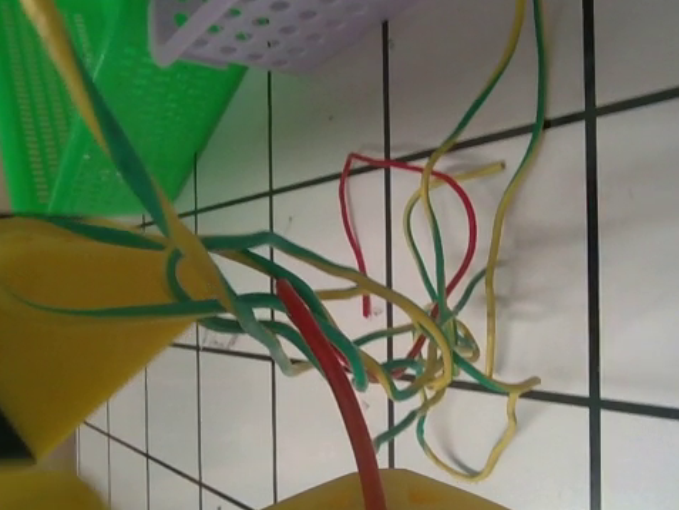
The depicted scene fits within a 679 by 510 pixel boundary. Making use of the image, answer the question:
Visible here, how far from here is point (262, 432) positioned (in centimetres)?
34.6

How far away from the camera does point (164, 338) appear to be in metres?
0.127

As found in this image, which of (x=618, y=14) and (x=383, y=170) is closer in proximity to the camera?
(x=618, y=14)

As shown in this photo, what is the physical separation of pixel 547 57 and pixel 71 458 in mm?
665

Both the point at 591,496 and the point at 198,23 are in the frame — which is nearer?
the point at 591,496

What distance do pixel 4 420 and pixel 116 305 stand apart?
1.61 inches

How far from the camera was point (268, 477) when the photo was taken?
340mm

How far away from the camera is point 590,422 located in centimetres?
18.7

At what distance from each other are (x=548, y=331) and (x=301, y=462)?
176 mm

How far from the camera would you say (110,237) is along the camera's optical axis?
12.8 centimetres

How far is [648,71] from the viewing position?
0.179 m

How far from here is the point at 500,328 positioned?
217 mm

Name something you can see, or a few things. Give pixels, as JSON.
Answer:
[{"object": "knot", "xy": [440, 331]}]

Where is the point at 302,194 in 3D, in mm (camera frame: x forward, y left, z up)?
(321, 20, 34)

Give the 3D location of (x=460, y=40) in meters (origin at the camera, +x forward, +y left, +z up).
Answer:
(0.238, -0.051, 0.089)

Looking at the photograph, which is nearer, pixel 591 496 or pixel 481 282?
pixel 591 496

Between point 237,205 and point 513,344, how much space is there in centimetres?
22.3

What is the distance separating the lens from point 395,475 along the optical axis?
85 mm
